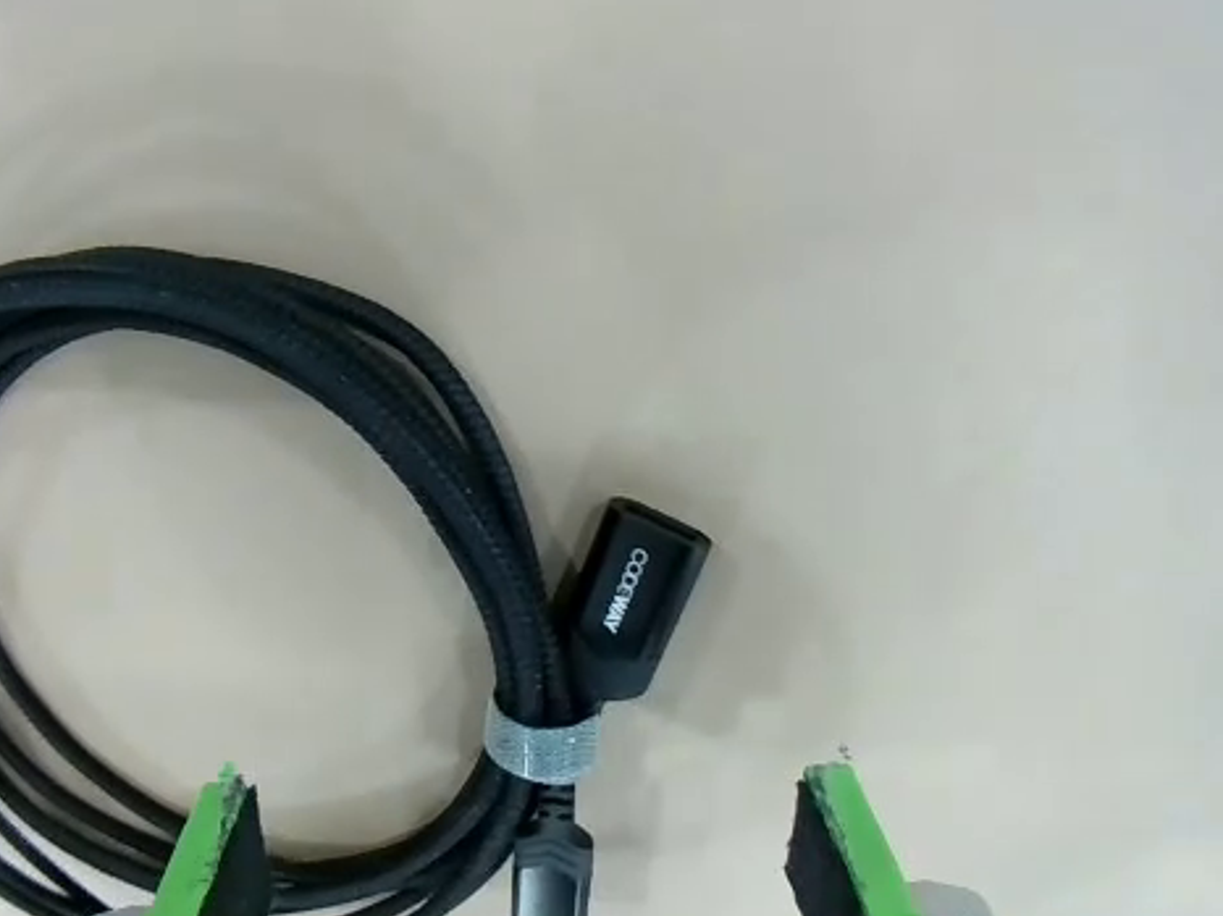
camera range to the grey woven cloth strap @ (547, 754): 153mm
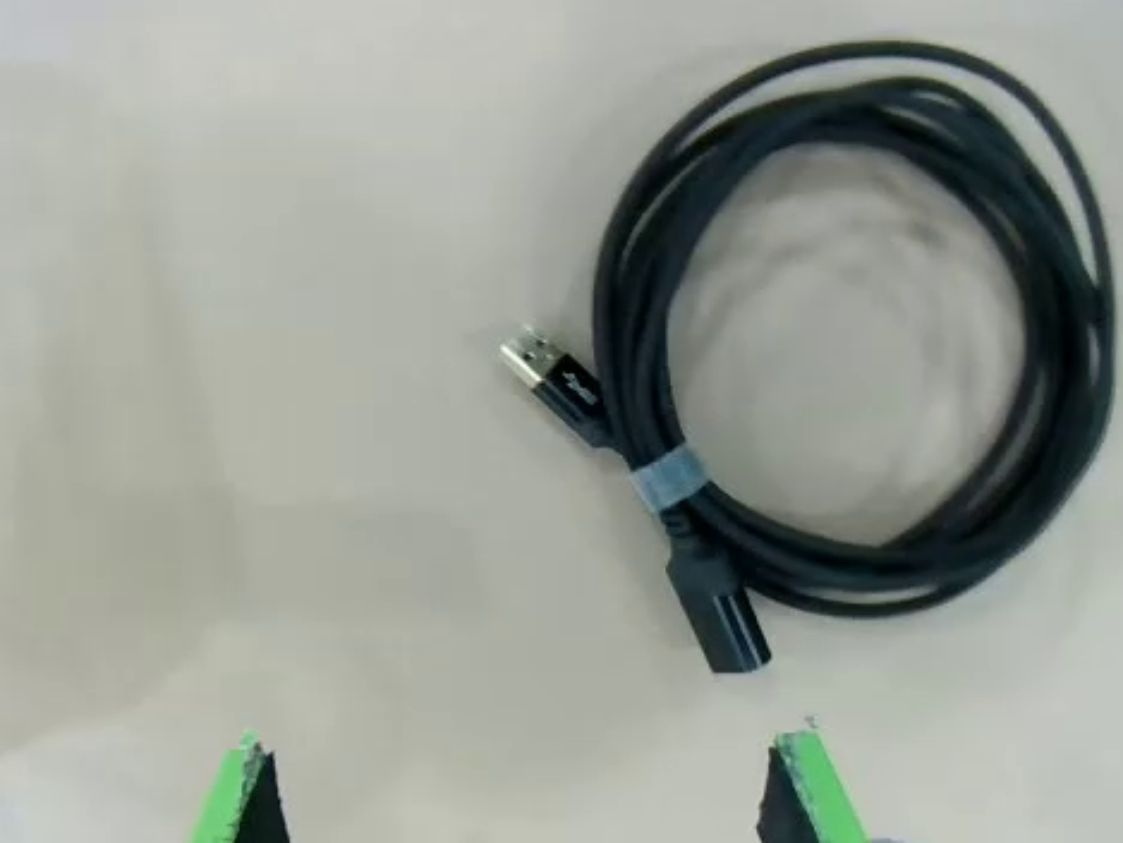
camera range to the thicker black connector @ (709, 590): 203mm
